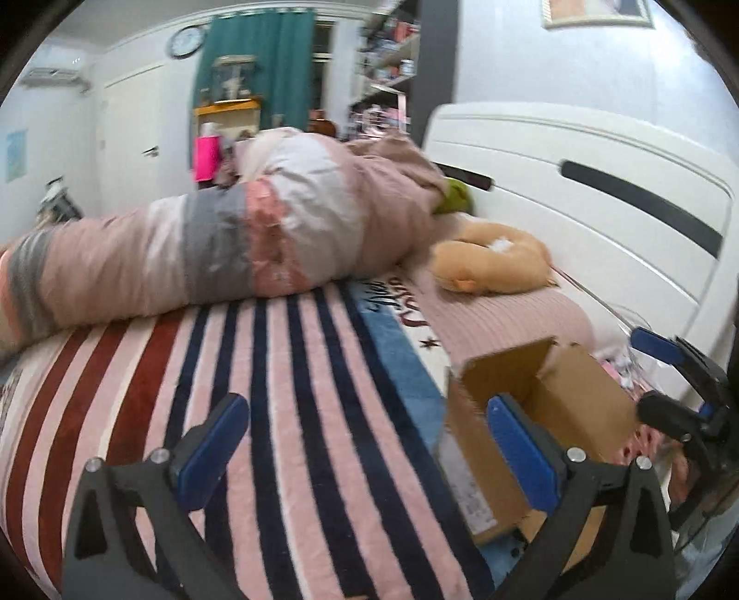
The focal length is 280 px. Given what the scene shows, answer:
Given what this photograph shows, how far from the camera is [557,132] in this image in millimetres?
586

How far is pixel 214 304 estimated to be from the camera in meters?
0.593

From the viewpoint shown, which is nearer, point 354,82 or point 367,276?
point 367,276

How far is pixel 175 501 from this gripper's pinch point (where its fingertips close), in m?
0.098

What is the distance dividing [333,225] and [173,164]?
286.5 centimetres

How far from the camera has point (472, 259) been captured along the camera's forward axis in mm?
536

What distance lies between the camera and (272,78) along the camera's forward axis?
1.914m

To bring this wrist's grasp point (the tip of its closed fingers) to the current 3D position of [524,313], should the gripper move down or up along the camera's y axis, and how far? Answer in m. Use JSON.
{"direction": "up", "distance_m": 0.033}

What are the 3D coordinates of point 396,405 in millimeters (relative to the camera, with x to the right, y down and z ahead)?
(43, 142, 412)

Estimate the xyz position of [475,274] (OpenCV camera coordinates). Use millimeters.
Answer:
(207, -73, 522)

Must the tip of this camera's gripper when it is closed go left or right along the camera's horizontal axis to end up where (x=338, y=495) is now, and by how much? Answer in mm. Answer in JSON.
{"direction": "left", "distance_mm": 36}

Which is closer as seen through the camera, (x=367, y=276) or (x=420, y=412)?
(x=420, y=412)

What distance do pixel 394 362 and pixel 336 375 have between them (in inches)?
4.16

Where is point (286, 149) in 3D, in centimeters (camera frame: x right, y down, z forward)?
(-19.4, -38.3, 56.9)

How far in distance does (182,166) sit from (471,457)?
10.712ft

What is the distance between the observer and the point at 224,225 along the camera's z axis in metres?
0.512

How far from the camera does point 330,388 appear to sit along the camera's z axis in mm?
431

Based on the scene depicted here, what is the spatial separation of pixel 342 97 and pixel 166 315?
2.847 metres

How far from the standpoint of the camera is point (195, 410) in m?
0.353

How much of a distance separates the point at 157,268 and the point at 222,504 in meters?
0.456

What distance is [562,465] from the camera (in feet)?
0.195

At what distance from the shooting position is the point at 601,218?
518mm

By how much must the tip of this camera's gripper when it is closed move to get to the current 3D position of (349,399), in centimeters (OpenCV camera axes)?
(-2.9, 9.9, 28.4)

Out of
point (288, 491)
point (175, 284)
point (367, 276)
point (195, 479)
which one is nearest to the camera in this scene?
point (195, 479)

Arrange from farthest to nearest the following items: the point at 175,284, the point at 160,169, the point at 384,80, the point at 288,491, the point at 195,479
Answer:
the point at 160,169, the point at 384,80, the point at 175,284, the point at 288,491, the point at 195,479

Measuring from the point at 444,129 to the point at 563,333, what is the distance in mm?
1170

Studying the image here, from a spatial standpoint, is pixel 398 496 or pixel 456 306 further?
pixel 456 306
